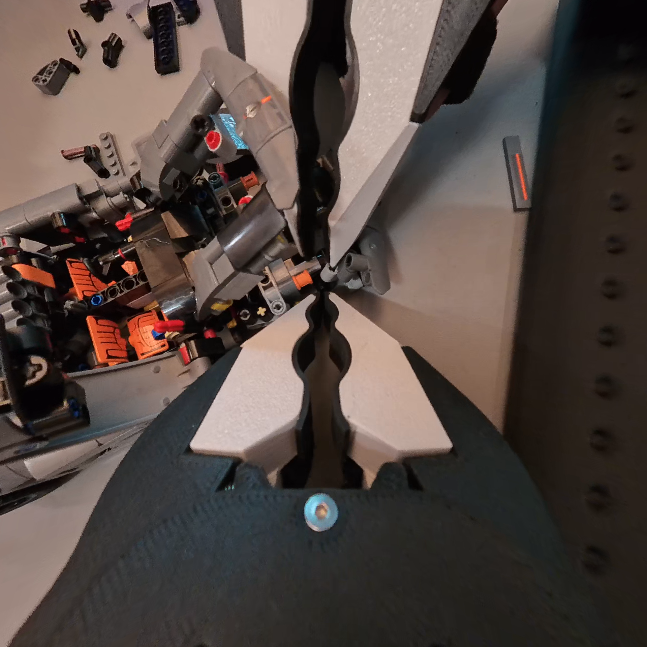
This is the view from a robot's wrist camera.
nearest pick (the dark perforated panel @ (595,315), the grey Lego car @ (217,241)) ... grey Lego car
range to the small grey connector @ (366,269) (inches) ... 4.9
nearest to cam (the spot at (596,460)|the spot at (534,286)) ... spot at (596,460)
